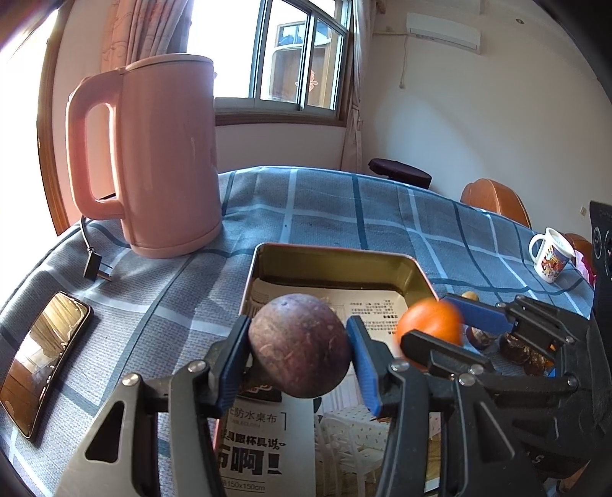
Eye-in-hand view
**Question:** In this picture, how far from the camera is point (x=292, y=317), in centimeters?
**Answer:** 9.3

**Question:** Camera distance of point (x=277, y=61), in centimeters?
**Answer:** 113.1

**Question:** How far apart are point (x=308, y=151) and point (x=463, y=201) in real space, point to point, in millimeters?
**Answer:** 1451

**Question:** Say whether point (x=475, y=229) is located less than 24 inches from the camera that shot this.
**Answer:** Yes.

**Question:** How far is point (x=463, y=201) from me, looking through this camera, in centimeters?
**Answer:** 167.6

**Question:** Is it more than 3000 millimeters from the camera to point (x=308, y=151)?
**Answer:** No.

